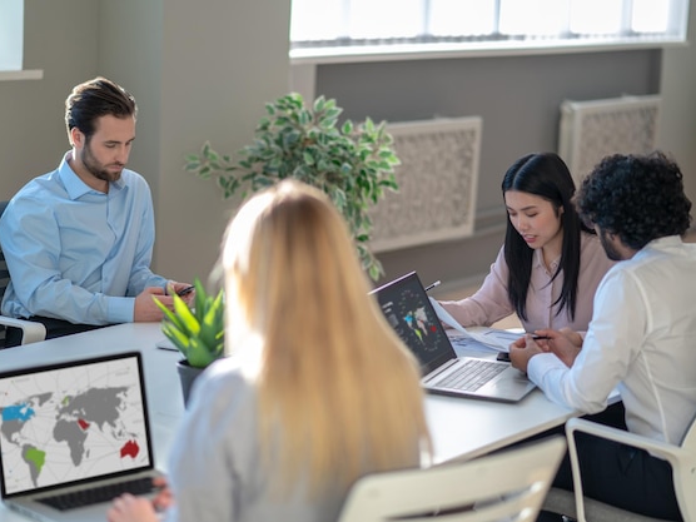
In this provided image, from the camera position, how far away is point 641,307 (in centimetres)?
260

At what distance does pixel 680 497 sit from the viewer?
101 inches

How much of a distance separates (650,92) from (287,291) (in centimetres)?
663

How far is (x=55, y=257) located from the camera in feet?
11.1

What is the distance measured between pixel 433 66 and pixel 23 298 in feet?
10.8

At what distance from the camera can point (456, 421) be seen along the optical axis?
2.55 metres

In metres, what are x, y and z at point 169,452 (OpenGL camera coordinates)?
(-0.25, -0.27, -1.72)

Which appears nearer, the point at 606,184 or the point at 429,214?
the point at 606,184

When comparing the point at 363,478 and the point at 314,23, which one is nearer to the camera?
the point at 363,478

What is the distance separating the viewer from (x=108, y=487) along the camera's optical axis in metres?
2.12

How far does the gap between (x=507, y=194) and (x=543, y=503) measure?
2.93ft

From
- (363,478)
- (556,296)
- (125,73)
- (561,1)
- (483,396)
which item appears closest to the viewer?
(363,478)

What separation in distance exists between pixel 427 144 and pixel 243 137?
139cm

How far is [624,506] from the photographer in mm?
2697

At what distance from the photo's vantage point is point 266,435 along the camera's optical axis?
5.33 feet

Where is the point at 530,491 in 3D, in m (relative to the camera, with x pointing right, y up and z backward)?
(0.26, -0.33, -1.79)

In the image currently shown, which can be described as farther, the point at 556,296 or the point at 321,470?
the point at 556,296

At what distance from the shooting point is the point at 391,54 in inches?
227

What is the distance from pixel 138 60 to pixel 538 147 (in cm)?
301

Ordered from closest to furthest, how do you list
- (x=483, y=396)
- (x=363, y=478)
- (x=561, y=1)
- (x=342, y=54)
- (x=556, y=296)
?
(x=363, y=478) → (x=483, y=396) → (x=556, y=296) → (x=342, y=54) → (x=561, y=1)

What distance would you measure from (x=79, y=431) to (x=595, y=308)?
114 centimetres

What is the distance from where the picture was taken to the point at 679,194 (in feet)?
8.90

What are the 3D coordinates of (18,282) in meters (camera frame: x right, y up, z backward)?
(-0.89, -0.06, -3.32)
